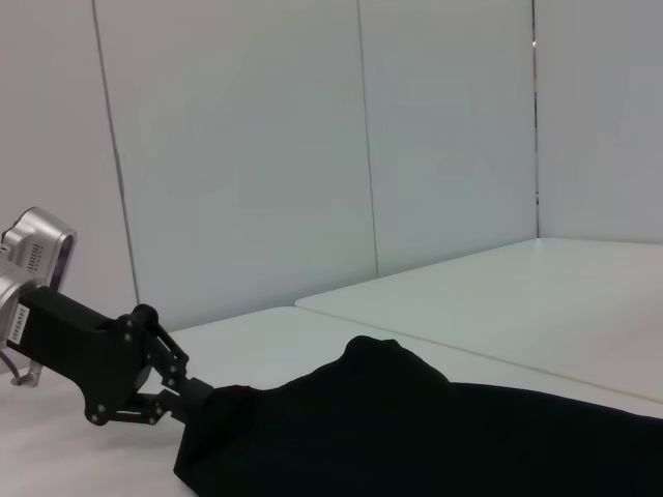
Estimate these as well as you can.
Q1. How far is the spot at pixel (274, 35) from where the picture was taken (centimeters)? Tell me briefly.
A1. Close to 85.2 centimeters.

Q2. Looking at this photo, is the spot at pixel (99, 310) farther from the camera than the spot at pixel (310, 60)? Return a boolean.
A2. False

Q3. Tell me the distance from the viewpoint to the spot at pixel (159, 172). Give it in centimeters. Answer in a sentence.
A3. It's 78.6 centimeters away.

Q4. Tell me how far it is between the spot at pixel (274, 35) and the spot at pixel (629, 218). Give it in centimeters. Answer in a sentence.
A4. That's roughly 66.7 centimeters.

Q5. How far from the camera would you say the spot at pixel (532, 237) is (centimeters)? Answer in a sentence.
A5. Its depth is about 121.8 centimeters.

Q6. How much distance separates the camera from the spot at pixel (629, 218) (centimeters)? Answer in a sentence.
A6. The spot at pixel (629, 218) sits about 107.7 centimeters away.

